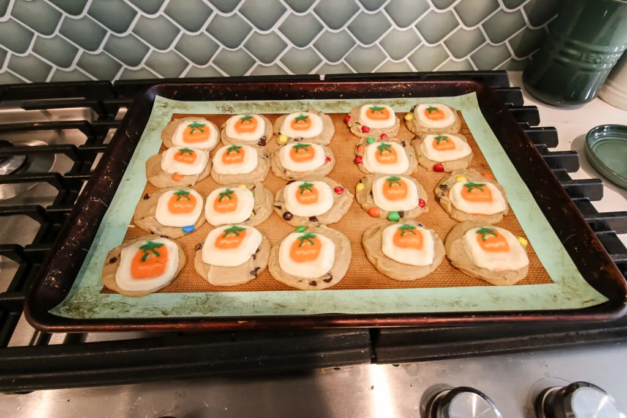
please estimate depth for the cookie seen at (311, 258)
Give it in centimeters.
Approx. 35.1 centimeters.
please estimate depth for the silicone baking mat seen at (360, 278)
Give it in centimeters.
Approx. 35.5 centimeters.
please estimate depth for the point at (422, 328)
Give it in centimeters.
Approx. 30.2 centimeters.
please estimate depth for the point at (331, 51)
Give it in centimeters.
Approx. 48.6 centimeters.
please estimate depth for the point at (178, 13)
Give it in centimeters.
Approx. 43.9 centimeters.
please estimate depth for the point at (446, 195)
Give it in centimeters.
Approx. 40.9 centimeters.
